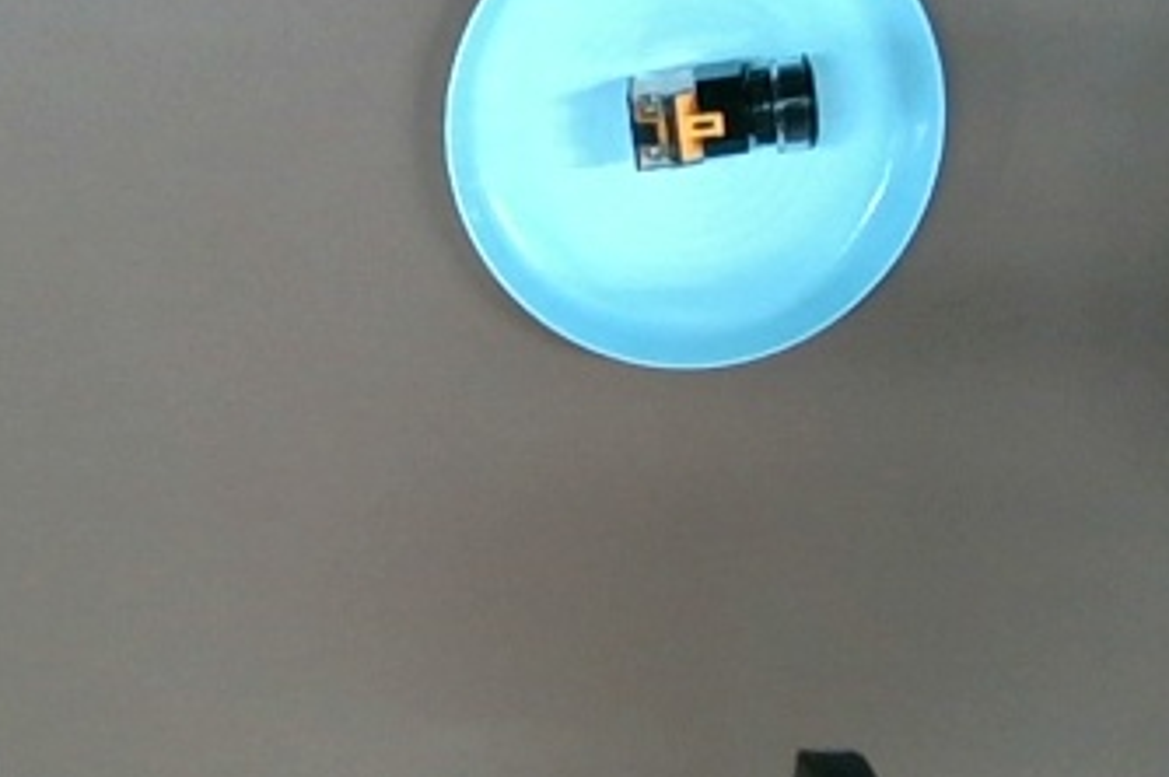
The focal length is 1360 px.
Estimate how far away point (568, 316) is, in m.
0.532
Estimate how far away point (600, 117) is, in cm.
51.7
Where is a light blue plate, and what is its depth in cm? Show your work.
Location: (715, 264)
Edges: (446, 119), (943, 119)
Size in pixels = 943 − 446 = 497 px
Real size ≈ 18.6 cm
Depth = focal length × real size ÷ size in pixels = 1360 × 18.6 ÷ 497 = 50.9 cm
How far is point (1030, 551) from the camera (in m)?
0.567
